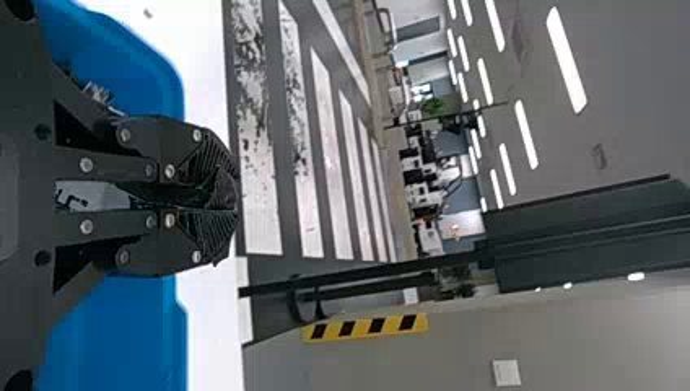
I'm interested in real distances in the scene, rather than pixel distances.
- measured distance the point at (632,121) to the point at (565,25): 1.5 m
- nearer item, the point at (648,359) vs the point at (368,171): the point at (648,359)
- camera-to-point at (565,25) distance: 3.9 m
- depth reading for the point at (453,315): 2.0 m
